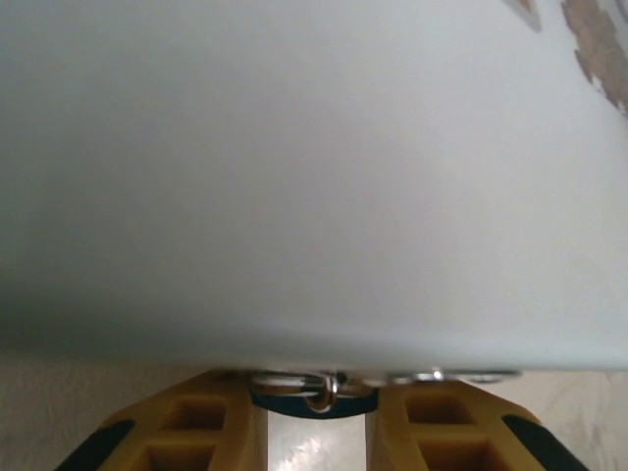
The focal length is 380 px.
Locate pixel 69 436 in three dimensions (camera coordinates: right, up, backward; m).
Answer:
(-0.055, -0.046, -0.086)

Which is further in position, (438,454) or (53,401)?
(53,401)

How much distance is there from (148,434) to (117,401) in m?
0.04

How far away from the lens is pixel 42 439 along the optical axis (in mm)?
83

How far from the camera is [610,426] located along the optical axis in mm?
247

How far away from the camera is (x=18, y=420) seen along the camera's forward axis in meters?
0.08

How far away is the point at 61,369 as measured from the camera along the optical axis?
3.44 inches

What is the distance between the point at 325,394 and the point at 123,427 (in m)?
0.04

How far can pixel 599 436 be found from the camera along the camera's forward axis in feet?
0.77

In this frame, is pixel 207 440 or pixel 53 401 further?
pixel 53 401

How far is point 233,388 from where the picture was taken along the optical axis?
0.235ft

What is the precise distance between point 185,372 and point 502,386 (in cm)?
16.0

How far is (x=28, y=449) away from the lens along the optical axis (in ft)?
0.27

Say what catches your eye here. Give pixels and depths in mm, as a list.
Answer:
- teal padlock (354, 406): 73 mm

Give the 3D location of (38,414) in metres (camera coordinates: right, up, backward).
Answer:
(-0.060, -0.040, -0.083)

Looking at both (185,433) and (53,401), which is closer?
(185,433)

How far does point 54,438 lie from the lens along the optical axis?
8.4cm
